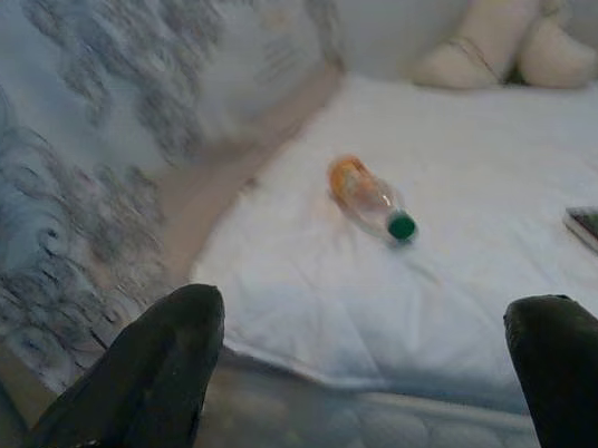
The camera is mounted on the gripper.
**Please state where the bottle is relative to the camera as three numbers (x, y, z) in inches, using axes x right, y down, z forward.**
[1.9, -3.3, 22.3]

